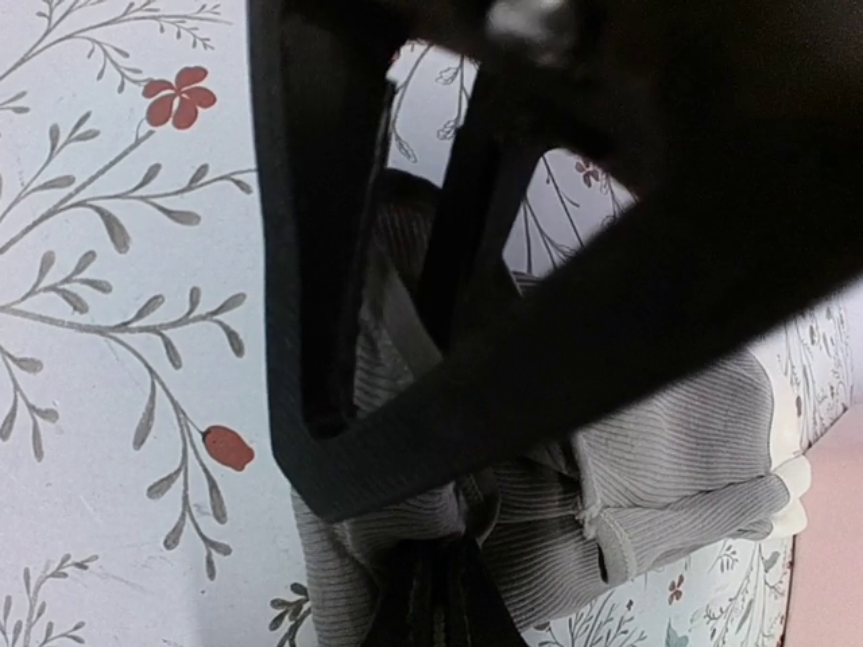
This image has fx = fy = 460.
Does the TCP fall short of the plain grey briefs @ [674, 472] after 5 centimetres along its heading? No.
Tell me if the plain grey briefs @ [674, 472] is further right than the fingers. Yes.
